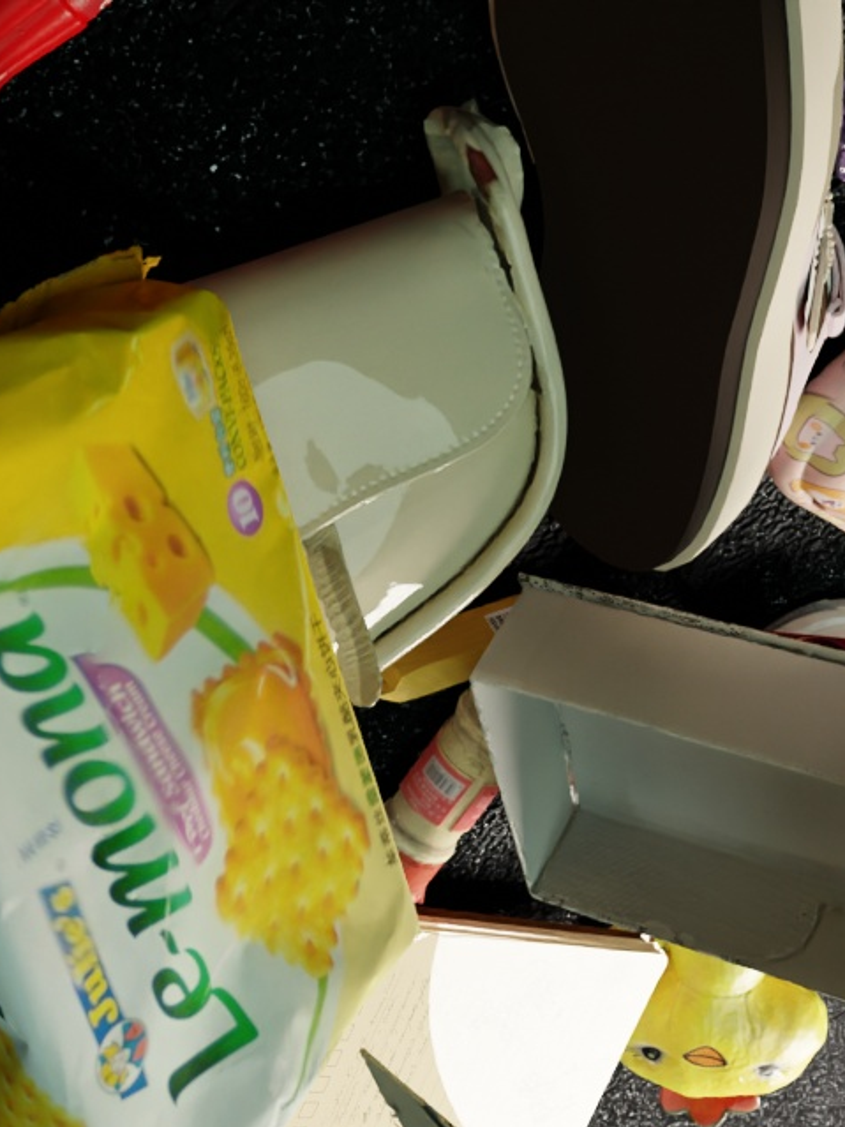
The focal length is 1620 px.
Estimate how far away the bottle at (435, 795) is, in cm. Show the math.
Endpoints: (469, 689), (415, 902)
Real size ≈ 10.0 cm
Size in pixels = √((469 − 415)² + (902 − 689)²) = 220 px
Distance from the camera = focal length × real size ÷ size in pixels = 1620 × 10.0 ÷ 220 = 73.6 cm
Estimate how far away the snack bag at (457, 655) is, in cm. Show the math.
Endpoints: (381, 699), (516, 597)
Real size ≈ 7.1 cm
Size in pixels = √((516 − 381)² + (699 − 597)²) = 169 px
Distance from the camera = focal length × real size ÷ size in pixels = 1620 × 7.1 ÷ 169 = 68.1 cm
